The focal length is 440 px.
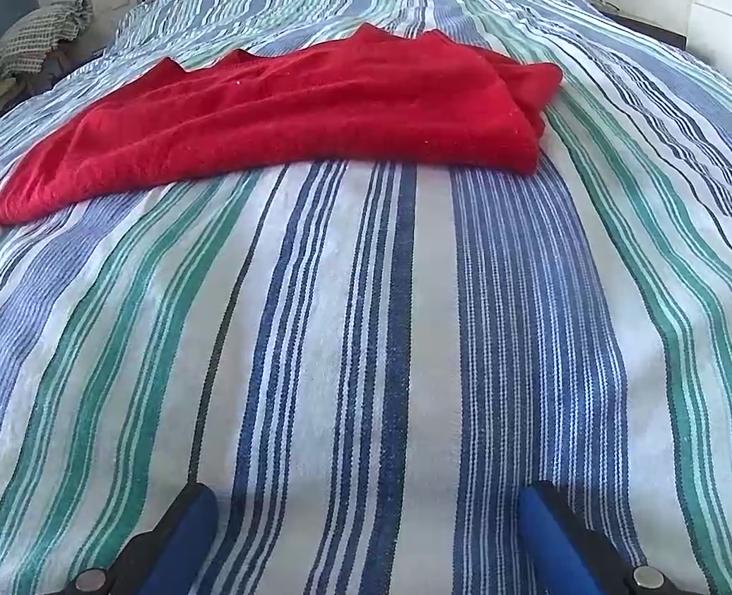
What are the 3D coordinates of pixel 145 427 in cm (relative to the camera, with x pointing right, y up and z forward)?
(-6.2, -3.4, 10.7)

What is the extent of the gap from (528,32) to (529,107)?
1.060ft

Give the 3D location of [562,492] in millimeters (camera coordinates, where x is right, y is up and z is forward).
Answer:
(48, -45, 90)

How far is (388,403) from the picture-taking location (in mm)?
108

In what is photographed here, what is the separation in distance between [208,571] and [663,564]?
10.4 cm

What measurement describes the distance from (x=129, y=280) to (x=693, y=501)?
0.624 feet

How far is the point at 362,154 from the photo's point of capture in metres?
0.188

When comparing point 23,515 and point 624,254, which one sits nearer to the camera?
point 23,515

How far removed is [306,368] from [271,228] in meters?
0.065

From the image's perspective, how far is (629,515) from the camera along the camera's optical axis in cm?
7.8

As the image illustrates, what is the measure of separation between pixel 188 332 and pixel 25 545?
0.083 m

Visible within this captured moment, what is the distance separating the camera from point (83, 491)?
0.092m

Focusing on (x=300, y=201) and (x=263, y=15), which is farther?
(x=263, y=15)

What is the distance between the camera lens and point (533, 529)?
0.080 m

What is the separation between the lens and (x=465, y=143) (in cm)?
18.0

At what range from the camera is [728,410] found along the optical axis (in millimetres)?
85

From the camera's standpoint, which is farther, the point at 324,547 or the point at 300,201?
the point at 300,201

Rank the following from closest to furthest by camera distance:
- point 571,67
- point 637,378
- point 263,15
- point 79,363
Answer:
1. point 637,378
2. point 79,363
3. point 571,67
4. point 263,15

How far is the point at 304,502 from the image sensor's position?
9.3 centimetres

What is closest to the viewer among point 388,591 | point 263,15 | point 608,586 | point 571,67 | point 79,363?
point 608,586

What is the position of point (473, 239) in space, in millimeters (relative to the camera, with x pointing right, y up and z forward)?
(36, 20, 147)

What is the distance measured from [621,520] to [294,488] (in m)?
0.079

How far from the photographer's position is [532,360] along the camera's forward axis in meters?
0.113
